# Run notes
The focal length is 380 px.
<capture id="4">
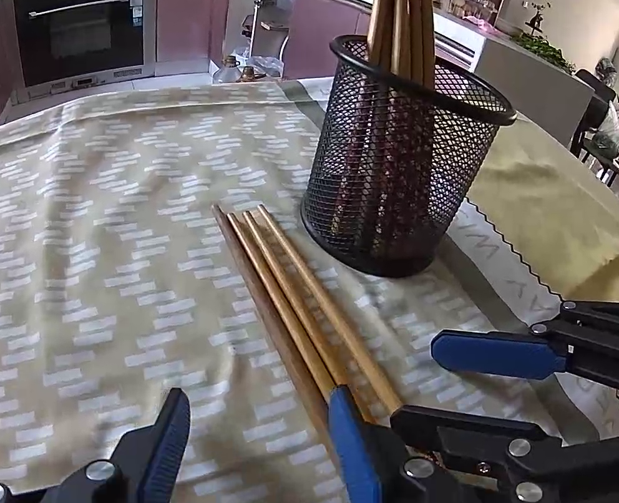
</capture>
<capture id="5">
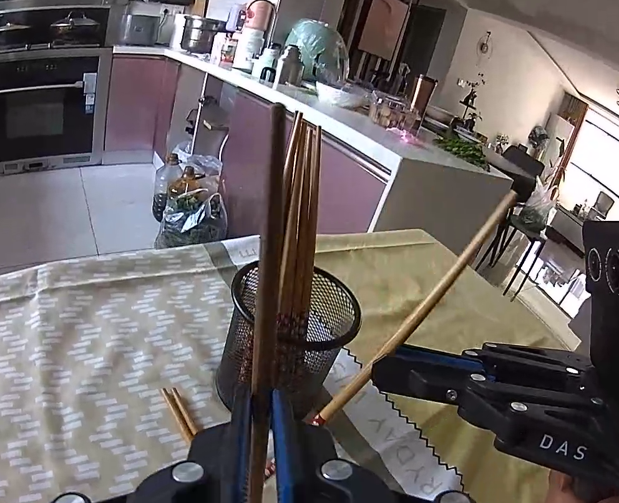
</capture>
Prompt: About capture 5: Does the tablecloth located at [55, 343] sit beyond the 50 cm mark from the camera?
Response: No

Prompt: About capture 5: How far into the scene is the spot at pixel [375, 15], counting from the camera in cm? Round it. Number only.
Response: 326

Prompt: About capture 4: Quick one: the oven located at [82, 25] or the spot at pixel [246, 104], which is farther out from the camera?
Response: oven located at [82, 25]

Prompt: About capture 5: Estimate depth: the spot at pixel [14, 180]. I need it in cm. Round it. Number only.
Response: 180

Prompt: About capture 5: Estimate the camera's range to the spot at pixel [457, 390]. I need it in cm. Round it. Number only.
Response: 15

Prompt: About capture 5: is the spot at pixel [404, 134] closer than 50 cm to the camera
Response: No

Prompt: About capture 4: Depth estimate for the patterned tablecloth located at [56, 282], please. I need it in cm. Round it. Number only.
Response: 15

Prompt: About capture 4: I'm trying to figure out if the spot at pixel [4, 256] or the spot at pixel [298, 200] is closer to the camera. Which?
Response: spot at pixel [4, 256]

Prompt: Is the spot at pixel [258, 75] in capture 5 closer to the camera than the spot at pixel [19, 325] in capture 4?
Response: No

